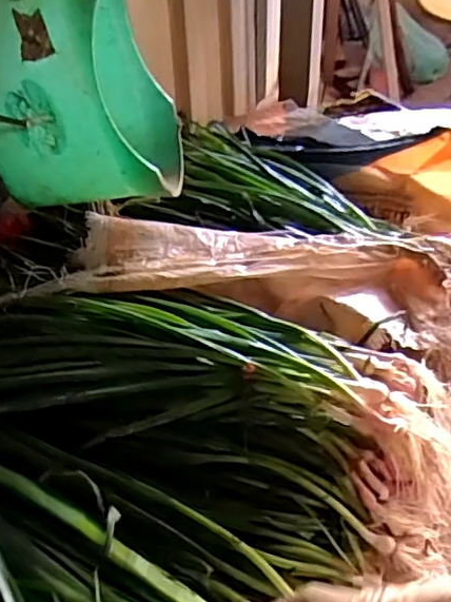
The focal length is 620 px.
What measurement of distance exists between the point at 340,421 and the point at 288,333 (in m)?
0.115

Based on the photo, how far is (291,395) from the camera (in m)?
0.572

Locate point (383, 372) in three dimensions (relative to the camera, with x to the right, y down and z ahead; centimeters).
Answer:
(15.4, 7.2, 63.0)

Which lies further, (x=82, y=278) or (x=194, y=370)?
(x=82, y=278)

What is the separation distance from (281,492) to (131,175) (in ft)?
1.234

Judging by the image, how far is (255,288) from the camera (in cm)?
75.6

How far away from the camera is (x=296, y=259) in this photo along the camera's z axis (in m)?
0.707

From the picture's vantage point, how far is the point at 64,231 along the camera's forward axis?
85.3 centimetres

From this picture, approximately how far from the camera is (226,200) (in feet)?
2.756

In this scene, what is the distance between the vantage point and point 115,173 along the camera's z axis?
69.6cm

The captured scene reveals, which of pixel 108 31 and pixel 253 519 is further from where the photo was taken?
pixel 108 31

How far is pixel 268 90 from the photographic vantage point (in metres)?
1.825

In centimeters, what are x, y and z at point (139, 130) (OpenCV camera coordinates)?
(-11.3, -22.0, 81.7)

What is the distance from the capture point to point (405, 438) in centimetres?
54.8

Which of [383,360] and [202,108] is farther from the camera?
[202,108]

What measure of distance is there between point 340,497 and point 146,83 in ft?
1.826

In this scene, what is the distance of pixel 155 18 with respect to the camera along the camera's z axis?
1.264 metres

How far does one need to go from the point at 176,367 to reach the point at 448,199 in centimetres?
64.1

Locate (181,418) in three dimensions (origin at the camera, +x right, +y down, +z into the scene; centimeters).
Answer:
(-4.1, 10.9, 56.9)

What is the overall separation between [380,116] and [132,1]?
524mm

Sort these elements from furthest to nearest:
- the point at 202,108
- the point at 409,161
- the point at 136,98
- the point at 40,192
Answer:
the point at 202,108 → the point at 409,161 → the point at 136,98 → the point at 40,192

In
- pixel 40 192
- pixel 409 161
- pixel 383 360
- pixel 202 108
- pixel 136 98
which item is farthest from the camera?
pixel 202 108

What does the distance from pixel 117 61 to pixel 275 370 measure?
1.508 ft
